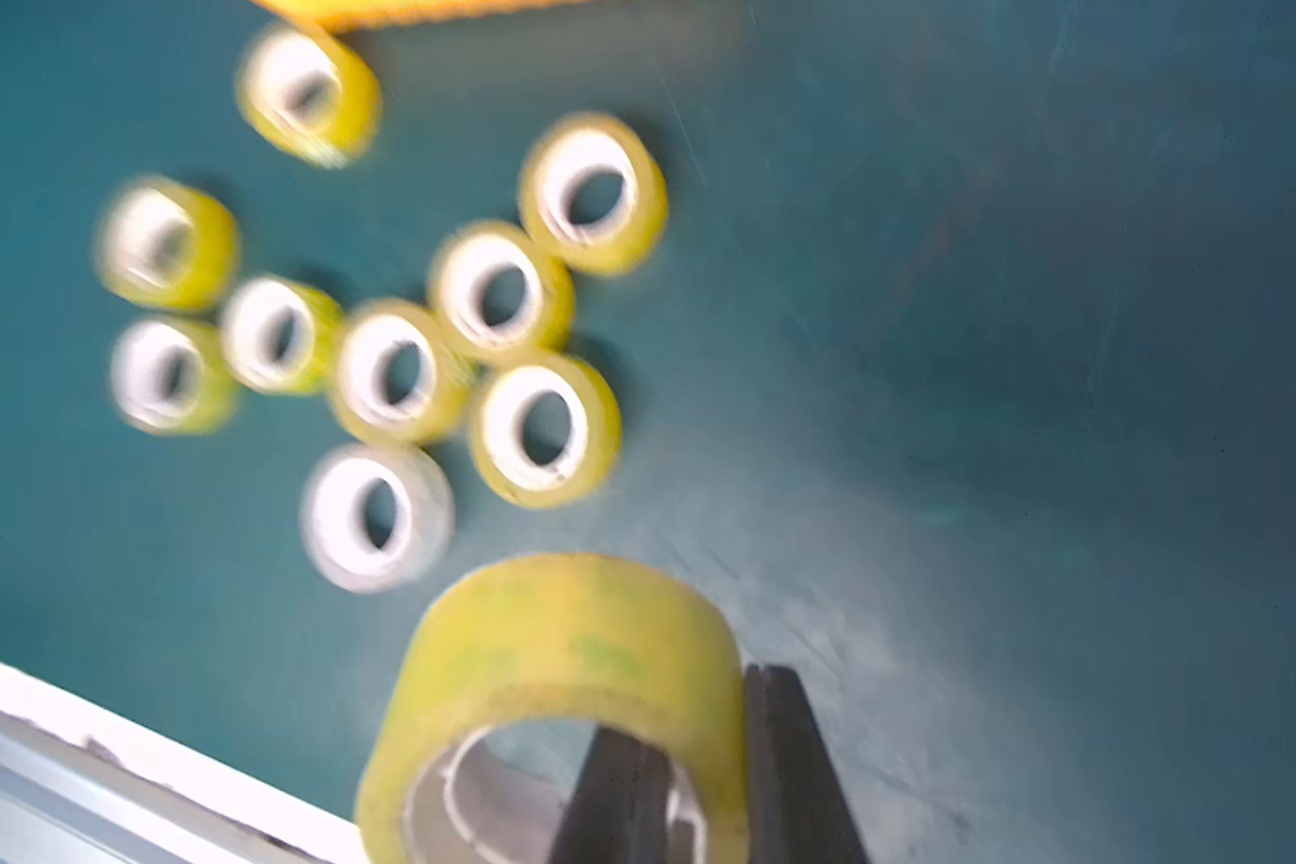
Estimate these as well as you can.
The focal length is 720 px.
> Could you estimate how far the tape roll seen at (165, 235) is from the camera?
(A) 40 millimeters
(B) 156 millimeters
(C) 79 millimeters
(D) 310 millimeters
(D)
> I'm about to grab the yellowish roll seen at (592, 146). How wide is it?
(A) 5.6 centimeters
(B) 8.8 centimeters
(A)
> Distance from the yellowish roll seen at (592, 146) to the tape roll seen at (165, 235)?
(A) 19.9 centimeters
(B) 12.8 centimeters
(A)
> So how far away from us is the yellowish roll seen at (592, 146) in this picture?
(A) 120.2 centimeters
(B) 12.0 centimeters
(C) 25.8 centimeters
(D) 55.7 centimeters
(C)
